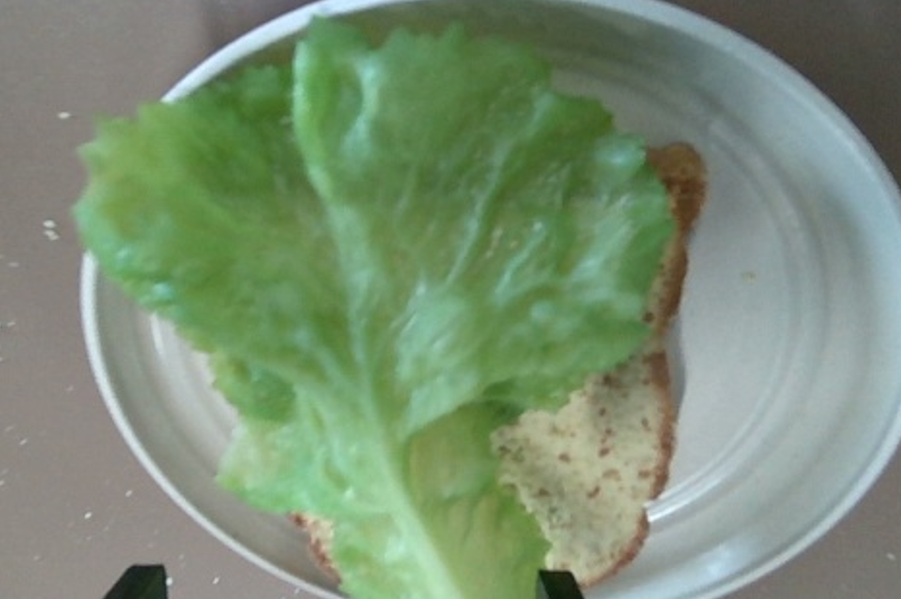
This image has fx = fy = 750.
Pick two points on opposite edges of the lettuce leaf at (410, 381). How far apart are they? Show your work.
Real span: about 11.3 cm
Opposite edges: (229, 488), (673, 228)
Span in pixels = sqrt((673 - 229)^2 + (488 - 228)^2) = 515 px
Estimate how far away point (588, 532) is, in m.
0.217
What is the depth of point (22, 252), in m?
0.213
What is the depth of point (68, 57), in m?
0.176
